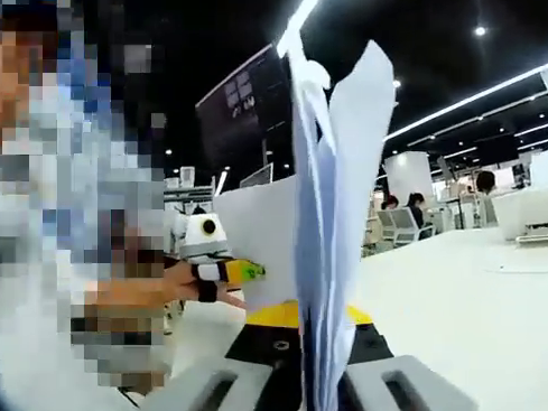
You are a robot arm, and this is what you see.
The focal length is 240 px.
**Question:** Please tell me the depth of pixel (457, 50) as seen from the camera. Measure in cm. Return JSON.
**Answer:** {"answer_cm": 188.5}

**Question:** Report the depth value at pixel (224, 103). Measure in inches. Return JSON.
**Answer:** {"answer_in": 40.5}

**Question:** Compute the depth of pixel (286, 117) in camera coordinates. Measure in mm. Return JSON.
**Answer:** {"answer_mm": 825}

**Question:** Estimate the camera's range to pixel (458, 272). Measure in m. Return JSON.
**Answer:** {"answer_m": 0.375}

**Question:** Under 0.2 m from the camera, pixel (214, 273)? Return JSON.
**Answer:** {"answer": false}

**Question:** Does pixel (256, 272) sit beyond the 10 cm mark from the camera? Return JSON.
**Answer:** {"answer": true}

